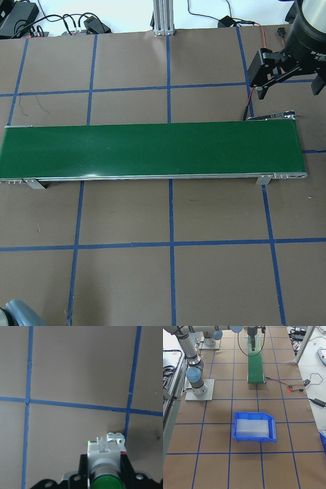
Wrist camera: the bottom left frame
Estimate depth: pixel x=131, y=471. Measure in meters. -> about 0.121 m
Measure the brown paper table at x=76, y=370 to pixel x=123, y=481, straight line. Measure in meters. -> about 0.278 m
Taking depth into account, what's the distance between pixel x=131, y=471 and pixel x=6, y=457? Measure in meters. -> about 0.373 m
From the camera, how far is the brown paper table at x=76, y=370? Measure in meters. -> about 0.360 m
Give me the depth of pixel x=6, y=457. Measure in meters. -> about 0.406 m
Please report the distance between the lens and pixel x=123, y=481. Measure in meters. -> about 0.128 m
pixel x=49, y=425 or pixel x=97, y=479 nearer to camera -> pixel x=97, y=479
